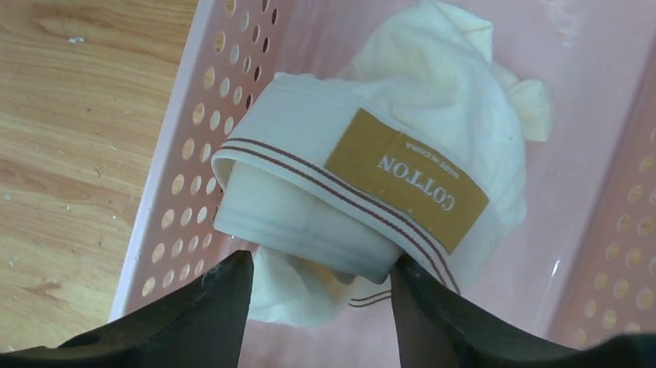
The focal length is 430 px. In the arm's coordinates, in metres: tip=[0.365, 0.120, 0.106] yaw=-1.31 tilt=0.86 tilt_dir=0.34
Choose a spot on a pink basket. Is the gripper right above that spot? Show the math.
Pink basket: at (622, 259)
Where the gripper would land: (321, 262)
Gap right in the image: about 0.132 m
Gap up in the image: about -0.004 m
Image right, in the arm's axes = (cos(yaw), sin(yaw)) = (cos(-1.31), sin(-1.31)) = (0.258, -0.966)
Image up, in the arm's axes = (-sin(yaw), cos(yaw)) = (0.966, 0.258)
Move = gap right * image right + gap up * image up = 0.132 * (0.258, -0.966) + (-0.004) * (0.966, 0.258) = (0.030, -0.129) m
Target = tip + move = (0.365, 0.120) + (0.030, -0.129) = (0.395, -0.009) m
Length of the move = sqrt(0.030^2 + (-0.129)^2) = 0.132 m
Lined up (within 0.02 m)? 0.132 >= 0.02, so no
